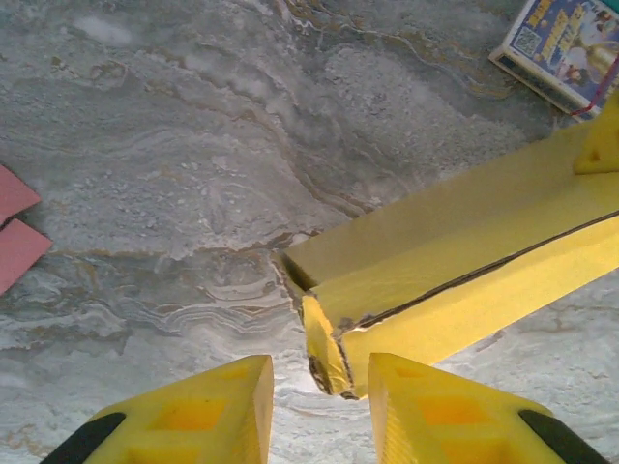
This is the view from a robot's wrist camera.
The z-distance from the camera to the box at (559, 48) is 24 centimetres.
Depth aside, aligning with the box at (559, 48) needs a move of 15 centimetres to the right and 7 centimetres up.
